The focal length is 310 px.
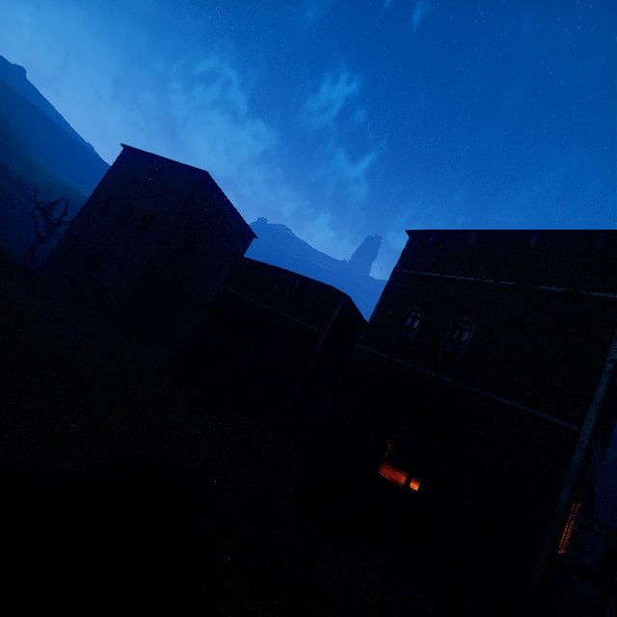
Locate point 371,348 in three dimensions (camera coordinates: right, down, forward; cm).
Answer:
(276, 175, 1346)

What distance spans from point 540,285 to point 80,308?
21.5 metres

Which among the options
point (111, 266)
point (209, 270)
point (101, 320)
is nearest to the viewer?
point (101, 320)

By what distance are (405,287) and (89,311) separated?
18.3 m

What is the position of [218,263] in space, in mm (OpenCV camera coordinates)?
(-7218, -3590, 24703)

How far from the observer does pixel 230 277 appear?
18.9m

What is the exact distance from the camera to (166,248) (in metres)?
19.8

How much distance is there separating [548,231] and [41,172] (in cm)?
8144

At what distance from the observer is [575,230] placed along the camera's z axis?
400 inches

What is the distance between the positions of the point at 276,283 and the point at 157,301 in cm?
912

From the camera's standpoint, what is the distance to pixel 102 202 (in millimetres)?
21625

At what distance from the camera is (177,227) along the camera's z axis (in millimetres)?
19859

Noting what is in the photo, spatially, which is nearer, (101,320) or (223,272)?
(101,320)

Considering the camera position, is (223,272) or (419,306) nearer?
(419,306)

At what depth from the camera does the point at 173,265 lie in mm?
20797

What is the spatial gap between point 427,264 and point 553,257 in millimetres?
4395

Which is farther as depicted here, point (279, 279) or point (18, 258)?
point (18, 258)

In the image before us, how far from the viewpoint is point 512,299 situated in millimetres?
10648

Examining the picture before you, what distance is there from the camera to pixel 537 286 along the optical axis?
10320 millimetres

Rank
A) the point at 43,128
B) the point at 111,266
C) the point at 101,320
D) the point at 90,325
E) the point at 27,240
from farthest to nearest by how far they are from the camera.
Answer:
the point at 43,128, the point at 27,240, the point at 111,266, the point at 101,320, the point at 90,325

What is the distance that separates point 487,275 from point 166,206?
744 inches

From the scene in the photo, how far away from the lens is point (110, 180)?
22125 mm

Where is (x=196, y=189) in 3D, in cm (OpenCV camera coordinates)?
(-725, -769, 1992)
